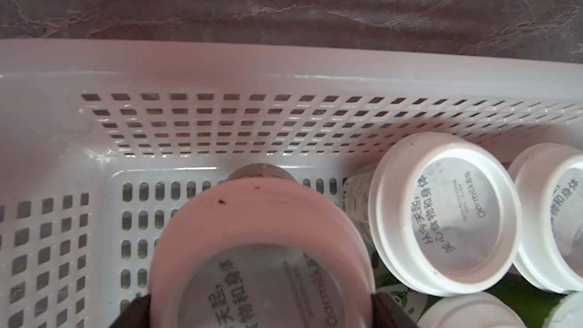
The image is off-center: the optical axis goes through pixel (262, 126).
- Give three numbers, x, y, z, in cm: the position of the small round white-lidded yogurt cup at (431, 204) relative to the camera, with axes x right, y down, z forward.
= [8.2, 3.5, 15.5]
